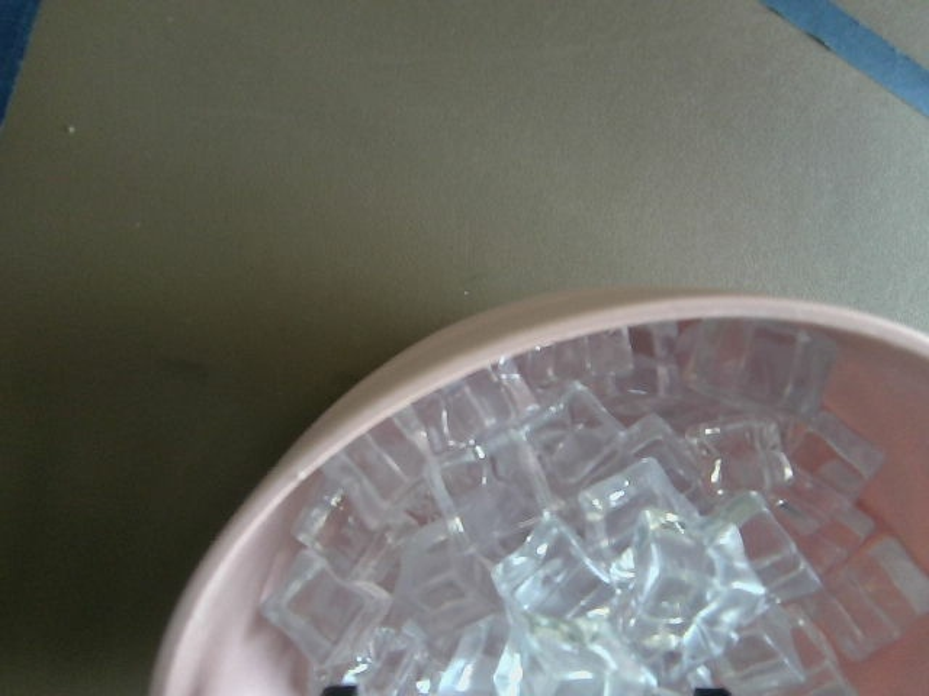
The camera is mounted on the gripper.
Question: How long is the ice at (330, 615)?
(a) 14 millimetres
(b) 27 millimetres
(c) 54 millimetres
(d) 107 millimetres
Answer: b

